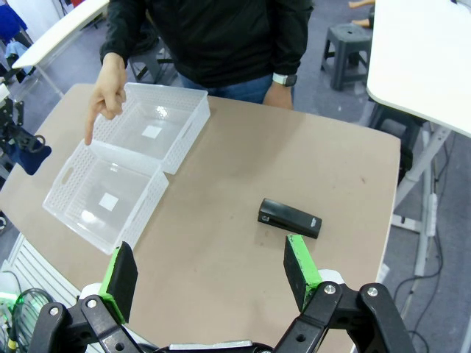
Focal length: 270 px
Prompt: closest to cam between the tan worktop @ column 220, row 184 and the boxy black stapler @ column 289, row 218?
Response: The boxy black stapler, I think.

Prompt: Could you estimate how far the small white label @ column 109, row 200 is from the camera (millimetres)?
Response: Its depth is about 602 mm.

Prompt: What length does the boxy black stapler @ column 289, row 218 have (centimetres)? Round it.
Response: I'd put the boxy black stapler @ column 289, row 218 at 11 cm.

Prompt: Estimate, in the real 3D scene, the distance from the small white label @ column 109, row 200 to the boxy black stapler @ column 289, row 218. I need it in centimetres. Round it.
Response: About 43 cm apart.

